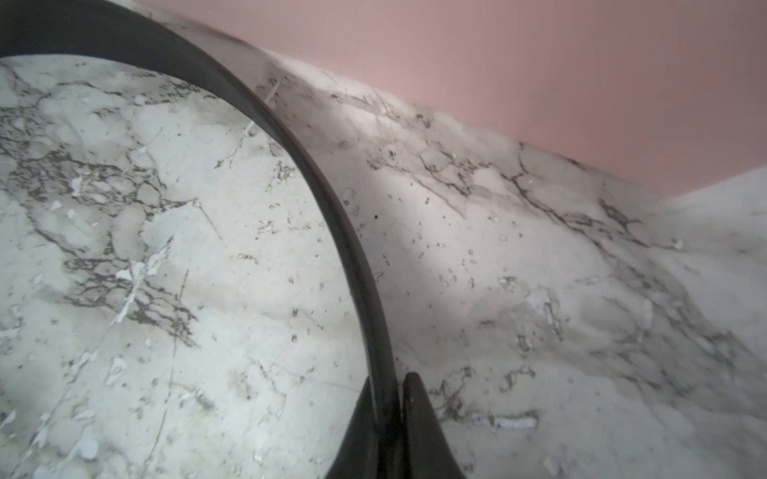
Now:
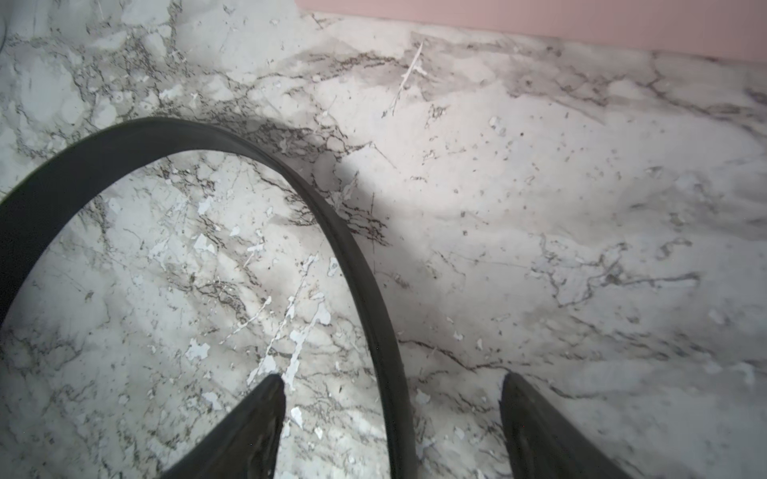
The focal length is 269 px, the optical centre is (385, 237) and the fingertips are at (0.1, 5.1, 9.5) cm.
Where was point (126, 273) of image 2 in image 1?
out of view
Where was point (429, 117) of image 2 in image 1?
[273, 177]
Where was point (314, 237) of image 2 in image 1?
[96, 325]
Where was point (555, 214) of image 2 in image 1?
[400, 324]
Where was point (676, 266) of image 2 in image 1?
[517, 401]
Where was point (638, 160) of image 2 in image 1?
[493, 266]
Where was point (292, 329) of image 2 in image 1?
[38, 465]
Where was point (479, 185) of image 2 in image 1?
[320, 275]
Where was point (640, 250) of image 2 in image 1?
[484, 377]
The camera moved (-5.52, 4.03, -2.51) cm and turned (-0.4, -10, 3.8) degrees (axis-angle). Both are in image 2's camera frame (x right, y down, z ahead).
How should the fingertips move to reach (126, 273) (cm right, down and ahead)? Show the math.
In image 1: out of view, so can't triangulate
Depth ≈ 18.1 cm
Right of the camera ≈ -17.6 cm
Down from the camera ≈ 2.2 cm
From the fingertips = (right, down, depth) - fingertips = (-17.6, 2.2, 18.1) - (0.1, 5.1, 9.5) = (-17.7, -2.9, 8.6) cm
Would closing now pinch that exact spot? no
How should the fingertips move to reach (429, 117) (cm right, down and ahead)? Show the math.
In image 1: (273, 177)
Lens distortion: small
Without the rotation = (273, 177) rotated by (0.4, 10, -3.8) degrees = (321, 184)
Parallax in x = 321 - 429 = -108 px
Pixels from centre = 321 - 385 = -64 px
Depth = (focal length · move right - pixels from centre · move ahead) / parallax = (269 · (-5.52) - (-64) · (-2.51)) / (-108) = (-1484.88 - 160.64) / (-108) = -1645.52 / (-108) = 15.2 cm
Right of the camera ≈ 2.5 cm
Down from the camera ≈ -6.4 cm
From the fingertips = (right, down, depth) - fingertips = (2.5, -6.4, 15.2) - (0.1, 5.1, 9.5) = (2.4, -11.5, 5.7) cm
Would closing now pinch that exact spot? no
